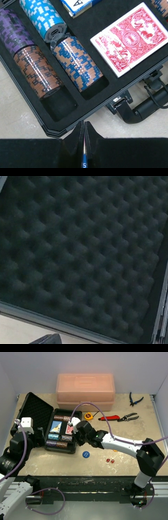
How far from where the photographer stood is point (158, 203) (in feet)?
1.390

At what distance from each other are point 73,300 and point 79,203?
116 mm

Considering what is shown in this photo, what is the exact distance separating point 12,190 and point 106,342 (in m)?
0.182

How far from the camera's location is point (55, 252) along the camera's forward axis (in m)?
0.336

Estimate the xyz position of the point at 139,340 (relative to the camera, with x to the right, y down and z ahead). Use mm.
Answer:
(64, 96, 344)

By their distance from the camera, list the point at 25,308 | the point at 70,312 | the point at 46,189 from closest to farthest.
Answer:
the point at 25,308
the point at 70,312
the point at 46,189

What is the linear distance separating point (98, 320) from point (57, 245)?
9.4 centimetres

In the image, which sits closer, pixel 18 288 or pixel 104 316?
pixel 18 288

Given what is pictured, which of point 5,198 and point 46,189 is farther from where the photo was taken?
point 46,189

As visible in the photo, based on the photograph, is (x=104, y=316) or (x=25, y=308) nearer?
(x=25, y=308)

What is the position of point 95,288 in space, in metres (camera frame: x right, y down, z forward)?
(0.014, 0.034, 0.350)

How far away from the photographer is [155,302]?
0.361 metres

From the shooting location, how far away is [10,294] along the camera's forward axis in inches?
11.64

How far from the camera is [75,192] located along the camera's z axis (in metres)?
0.368

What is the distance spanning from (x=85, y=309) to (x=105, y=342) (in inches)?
1.69

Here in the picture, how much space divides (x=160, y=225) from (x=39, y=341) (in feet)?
1.038

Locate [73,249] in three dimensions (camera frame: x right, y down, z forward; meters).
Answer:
(-0.010, -0.011, 0.350)

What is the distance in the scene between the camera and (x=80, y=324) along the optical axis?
1.066 feet

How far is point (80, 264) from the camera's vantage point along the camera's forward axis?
13.72 inches

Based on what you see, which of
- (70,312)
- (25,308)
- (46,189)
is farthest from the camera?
(46,189)

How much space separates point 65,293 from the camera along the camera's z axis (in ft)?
1.084

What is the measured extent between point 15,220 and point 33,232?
0.065ft

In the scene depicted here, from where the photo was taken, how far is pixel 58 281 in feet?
1.080
